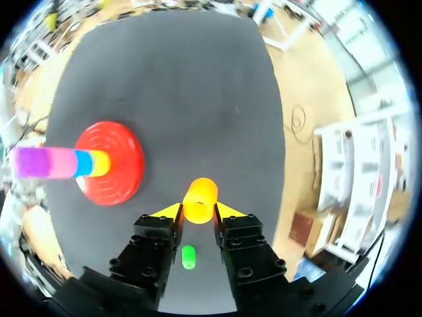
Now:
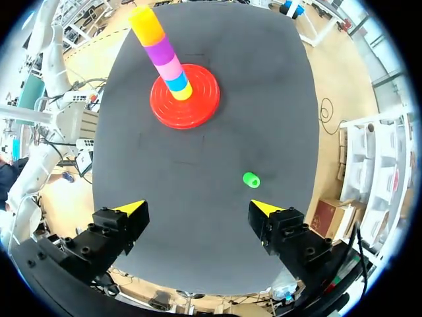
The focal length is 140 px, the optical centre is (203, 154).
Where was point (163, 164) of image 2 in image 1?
[103, 235]
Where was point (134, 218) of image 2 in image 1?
on the gripper
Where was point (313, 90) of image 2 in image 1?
[278, 130]
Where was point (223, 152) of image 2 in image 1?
hidden
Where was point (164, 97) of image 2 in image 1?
hidden
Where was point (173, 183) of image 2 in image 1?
[117, 252]
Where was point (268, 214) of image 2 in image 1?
on the gripper
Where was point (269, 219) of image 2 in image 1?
on the gripper
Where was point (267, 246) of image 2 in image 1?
on the gripper
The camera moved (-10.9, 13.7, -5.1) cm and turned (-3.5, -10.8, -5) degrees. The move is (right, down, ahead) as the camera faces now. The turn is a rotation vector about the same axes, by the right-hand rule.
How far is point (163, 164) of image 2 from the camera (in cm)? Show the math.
In image 1: (103, 235)
Lens distortion: too large to triangulate
Depth ≈ 33.4 cm
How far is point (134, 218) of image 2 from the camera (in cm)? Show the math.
In image 1: it moves with the camera, so can't triangulate
Depth ≈ 8.3 cm
